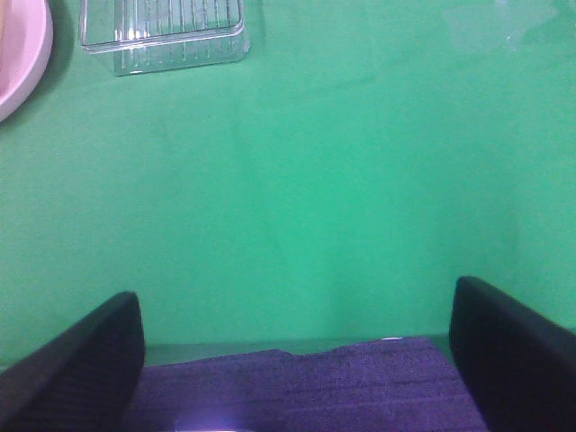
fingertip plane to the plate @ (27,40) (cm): 33.9
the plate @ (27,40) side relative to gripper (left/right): left
